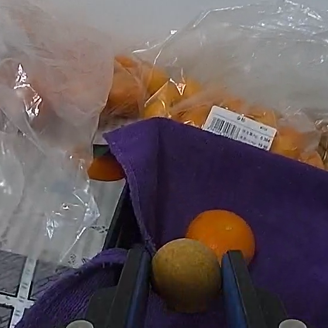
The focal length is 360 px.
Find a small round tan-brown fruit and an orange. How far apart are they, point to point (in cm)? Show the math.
Small round tan-brown fruit: at (186, 275), depth ≈ 11.2 cm
Orange: at (224, 231), depth ≈ 18.8 cm
Gap across the image ≈ 2.1 cm
Depth gap = 18.8 - 11.2 = 7.6 cm
Total distance = √(gap across the image² + depth gap²) = √(2.1² + 7.6²) = 7.9 cm
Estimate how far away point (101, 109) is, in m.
0.23
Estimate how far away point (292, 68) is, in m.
0.32
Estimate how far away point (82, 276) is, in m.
0.13
